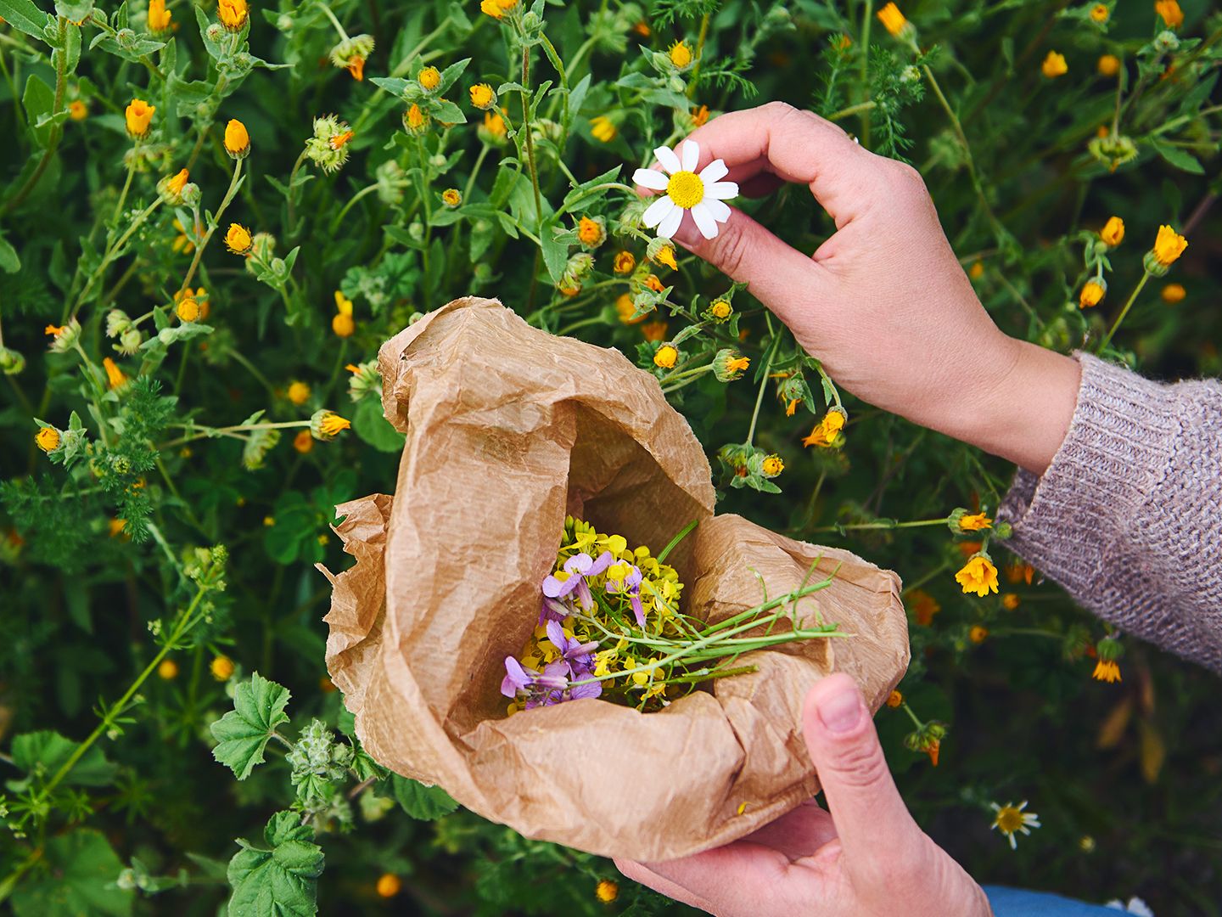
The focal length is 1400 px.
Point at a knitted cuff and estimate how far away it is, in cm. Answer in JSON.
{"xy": [1093, 475], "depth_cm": 59.3}
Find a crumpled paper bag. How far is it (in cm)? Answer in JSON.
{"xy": [491, 568], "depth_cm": 49.8}
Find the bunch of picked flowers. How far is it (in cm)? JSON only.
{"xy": [635, 627], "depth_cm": 53.6}
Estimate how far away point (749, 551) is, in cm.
53.6
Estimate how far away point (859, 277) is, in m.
0.563
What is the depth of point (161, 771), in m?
0.725
